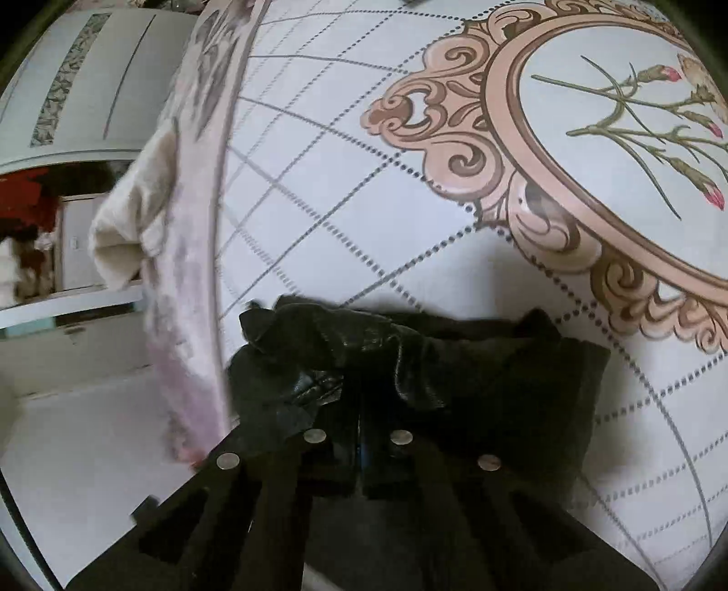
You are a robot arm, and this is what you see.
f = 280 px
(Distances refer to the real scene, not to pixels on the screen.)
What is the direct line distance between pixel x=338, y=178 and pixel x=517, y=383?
16.4cm
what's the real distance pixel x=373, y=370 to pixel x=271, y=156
21.8cm
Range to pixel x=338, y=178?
17.9cm
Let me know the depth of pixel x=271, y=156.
22.3cm
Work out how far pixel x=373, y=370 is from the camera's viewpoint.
11.3cm
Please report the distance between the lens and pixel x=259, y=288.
25.2cm
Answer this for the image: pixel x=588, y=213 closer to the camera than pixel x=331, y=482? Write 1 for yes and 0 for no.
0
